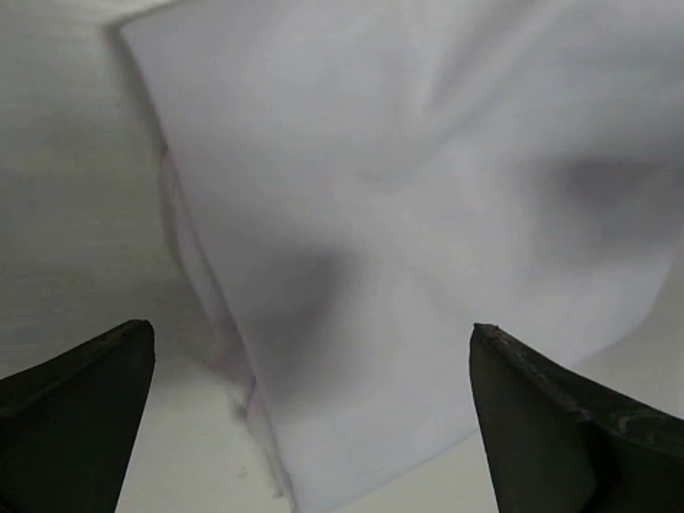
Operator: Which has the lower depth value, the point at column 287, row 359 or the point at column 175, row 13?
Robot: The point at column 175, row 13
Operator: What depth would a depth sensor at the camera report for the point at column 198, row 33? A rough figure will do. Say it as you would aloud.
Robot: Sixteen centimetres
Operator: Which is farther out, the point at column 569, row 460 or the point at column 38, row 122?
Robot: The point at column 38, row 122
